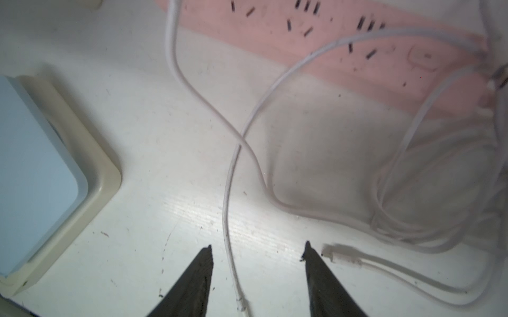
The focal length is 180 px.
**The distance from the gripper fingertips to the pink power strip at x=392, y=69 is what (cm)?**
13 cm

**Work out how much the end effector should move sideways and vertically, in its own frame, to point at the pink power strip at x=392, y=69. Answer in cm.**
right by 8 cm, up by 8 cm

